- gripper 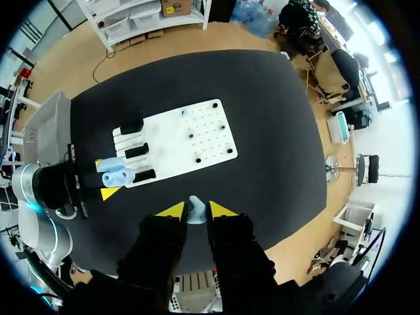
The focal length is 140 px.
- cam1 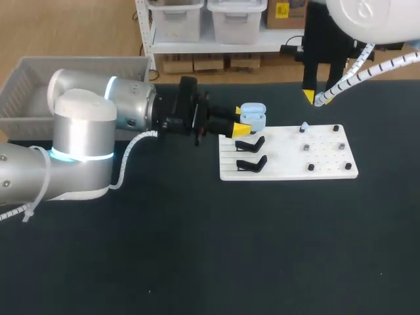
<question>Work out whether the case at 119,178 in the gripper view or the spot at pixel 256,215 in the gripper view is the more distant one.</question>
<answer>spot at pixel 256,215 in the gripper view</answer>
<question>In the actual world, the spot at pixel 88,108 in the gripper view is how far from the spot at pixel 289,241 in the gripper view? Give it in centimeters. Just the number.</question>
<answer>196.5</answer>
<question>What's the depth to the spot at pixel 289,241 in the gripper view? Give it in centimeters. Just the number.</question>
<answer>111.6</answer>
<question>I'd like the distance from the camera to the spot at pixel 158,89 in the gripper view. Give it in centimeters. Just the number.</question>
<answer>33.7</answer>
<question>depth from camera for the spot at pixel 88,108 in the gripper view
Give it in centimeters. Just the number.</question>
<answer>31.2</answer>
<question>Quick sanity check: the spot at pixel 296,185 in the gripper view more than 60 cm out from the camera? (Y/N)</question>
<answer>N</answer>
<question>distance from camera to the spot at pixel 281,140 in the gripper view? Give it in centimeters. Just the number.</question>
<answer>36.2</answer>
